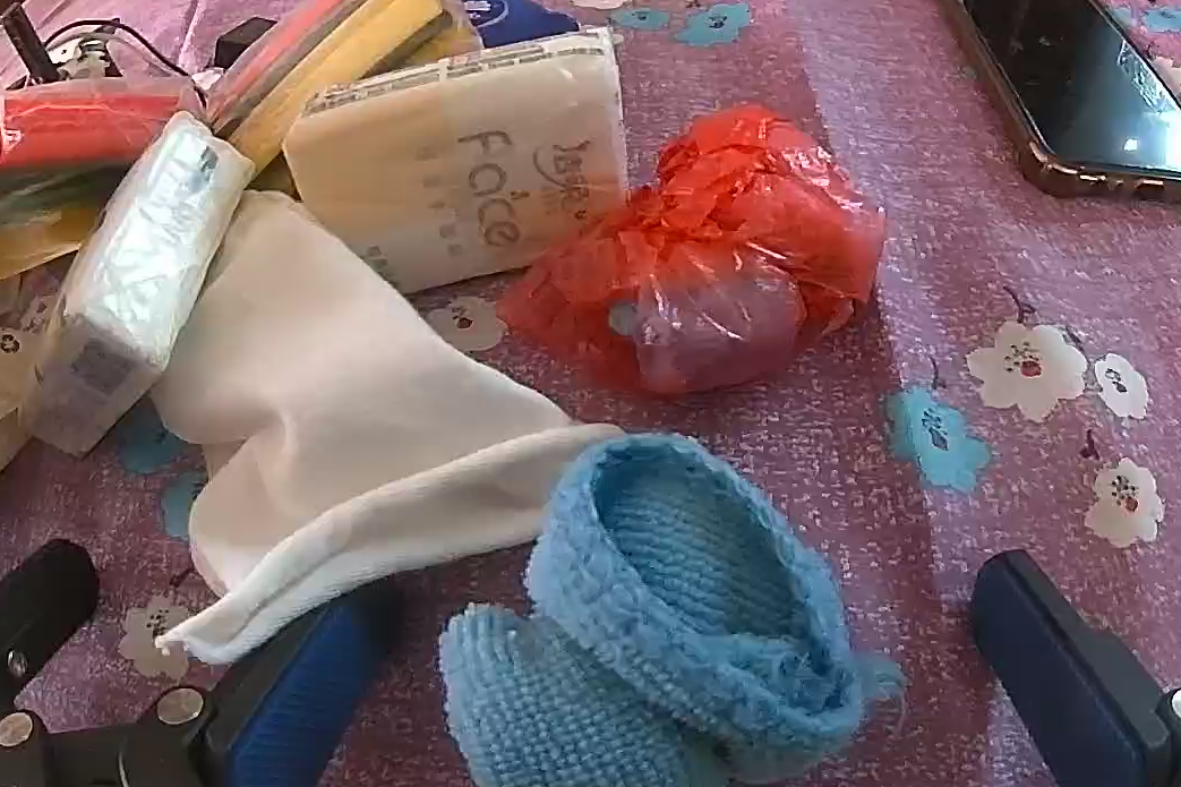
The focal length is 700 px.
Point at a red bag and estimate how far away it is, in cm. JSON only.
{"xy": [729, 266], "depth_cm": 11.2}
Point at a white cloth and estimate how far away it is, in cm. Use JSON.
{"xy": [365, 451], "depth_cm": 9.7}
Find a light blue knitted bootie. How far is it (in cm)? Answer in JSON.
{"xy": [566, 752], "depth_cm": 5.9}
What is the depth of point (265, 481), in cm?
9.7
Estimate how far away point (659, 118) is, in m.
0.18
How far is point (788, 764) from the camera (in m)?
0.07
